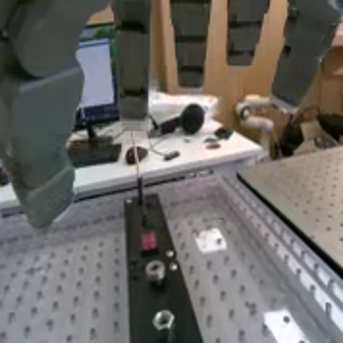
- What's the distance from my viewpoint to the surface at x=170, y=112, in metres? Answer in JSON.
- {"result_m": 1.28}
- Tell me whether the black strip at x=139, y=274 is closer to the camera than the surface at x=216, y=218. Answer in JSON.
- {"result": true}
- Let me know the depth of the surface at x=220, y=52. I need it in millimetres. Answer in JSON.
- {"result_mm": 2741}
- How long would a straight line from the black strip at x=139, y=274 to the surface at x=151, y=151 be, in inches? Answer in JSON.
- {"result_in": 29}
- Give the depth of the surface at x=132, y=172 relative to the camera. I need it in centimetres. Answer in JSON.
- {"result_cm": 89}
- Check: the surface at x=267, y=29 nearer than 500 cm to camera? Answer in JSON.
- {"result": true}
